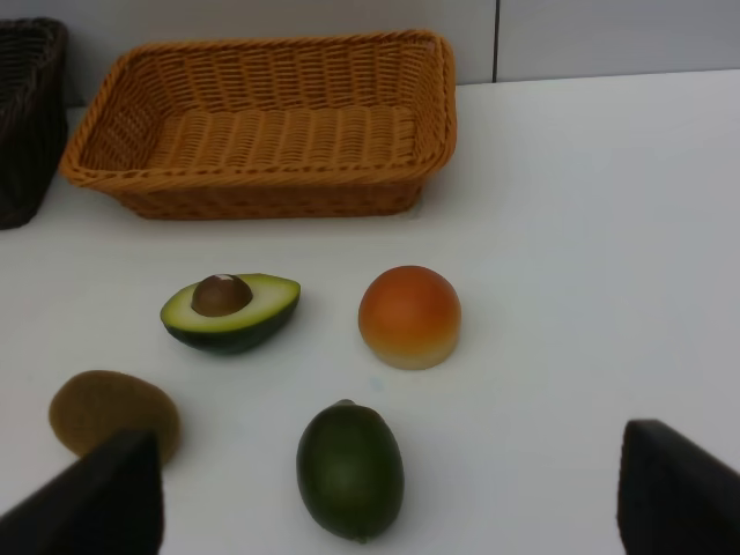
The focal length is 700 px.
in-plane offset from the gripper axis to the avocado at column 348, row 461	Left 0.3 inches, down 5.8 inches
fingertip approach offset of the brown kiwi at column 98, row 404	9.7 inches
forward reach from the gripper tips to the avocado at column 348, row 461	7.5 inches
